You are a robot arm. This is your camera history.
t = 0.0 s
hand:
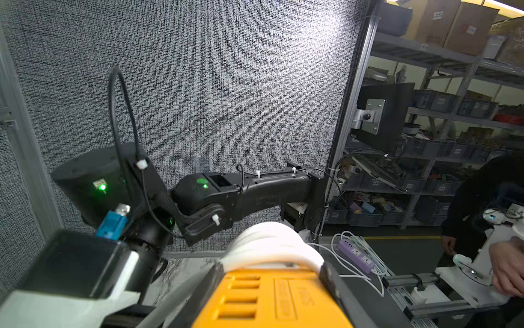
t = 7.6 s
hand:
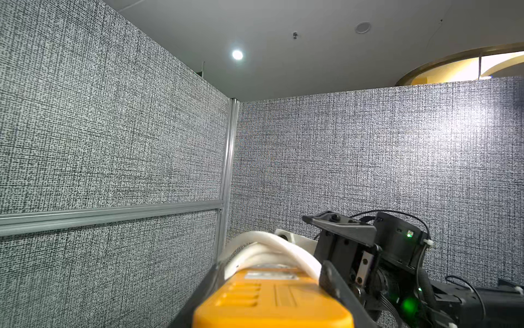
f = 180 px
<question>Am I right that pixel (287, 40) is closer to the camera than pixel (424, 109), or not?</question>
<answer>No.</answer>
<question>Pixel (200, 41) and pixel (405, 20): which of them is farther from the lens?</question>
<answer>Pixel (200, 41).</answer>
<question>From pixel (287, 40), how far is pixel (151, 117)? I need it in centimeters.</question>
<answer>Approx. 196.1 centimeters.</answer>
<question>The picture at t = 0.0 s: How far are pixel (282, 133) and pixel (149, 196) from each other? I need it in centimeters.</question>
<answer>Approx. 54.5 centimeters.</answer>
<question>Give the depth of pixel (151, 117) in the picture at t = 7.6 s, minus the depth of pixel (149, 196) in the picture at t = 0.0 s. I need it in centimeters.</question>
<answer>35.3 centimeters.</answer>
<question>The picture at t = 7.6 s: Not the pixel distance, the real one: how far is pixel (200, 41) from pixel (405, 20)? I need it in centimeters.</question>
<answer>Approx. 208.2 centimeters.</answer>
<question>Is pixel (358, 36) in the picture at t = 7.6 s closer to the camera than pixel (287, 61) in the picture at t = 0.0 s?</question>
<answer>No.</answer>
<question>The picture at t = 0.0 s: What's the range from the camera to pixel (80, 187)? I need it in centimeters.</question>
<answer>Approx. 15.6 centimeters.</answer>
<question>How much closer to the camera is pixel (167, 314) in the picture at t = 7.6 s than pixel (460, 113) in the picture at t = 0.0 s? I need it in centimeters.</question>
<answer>137.3 centimeters.</answer>
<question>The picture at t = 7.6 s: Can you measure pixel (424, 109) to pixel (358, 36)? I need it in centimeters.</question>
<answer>Approx. 173.3 centimeters.</answer>
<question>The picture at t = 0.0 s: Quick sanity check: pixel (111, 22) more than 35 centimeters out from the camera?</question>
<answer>Yes.</answer>
